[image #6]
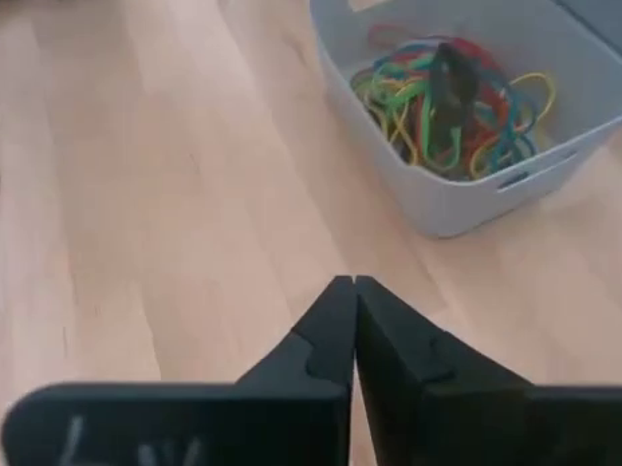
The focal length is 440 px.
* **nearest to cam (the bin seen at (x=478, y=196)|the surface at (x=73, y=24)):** The bin seen at (x=478, y=196)
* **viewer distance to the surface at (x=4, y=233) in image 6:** 14 in
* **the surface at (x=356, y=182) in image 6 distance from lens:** 13 in
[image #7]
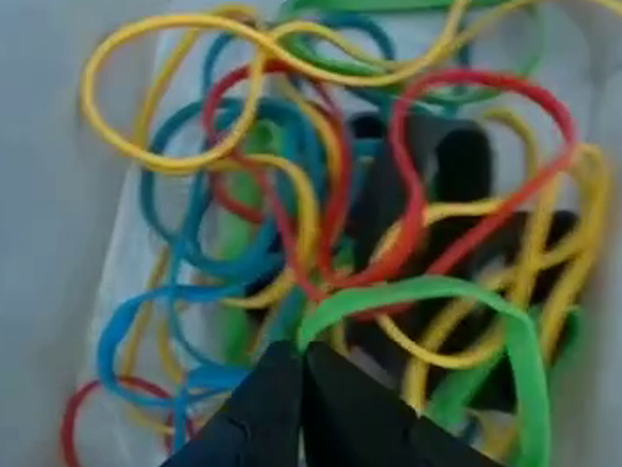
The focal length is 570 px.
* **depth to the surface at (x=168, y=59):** 6 in
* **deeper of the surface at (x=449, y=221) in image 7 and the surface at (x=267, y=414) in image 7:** The surface at (x=449, y=221) in image 7
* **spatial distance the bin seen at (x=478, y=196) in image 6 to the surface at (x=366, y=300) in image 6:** 7 in
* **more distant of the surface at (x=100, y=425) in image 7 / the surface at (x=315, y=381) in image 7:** The surface at (x=100, y=425) in image 7
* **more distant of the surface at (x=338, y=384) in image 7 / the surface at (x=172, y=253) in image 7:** The surface at (x=172, y=253) in image 7
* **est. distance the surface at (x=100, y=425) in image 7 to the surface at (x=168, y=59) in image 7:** 4 in
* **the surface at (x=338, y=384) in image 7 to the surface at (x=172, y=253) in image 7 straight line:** 3 in
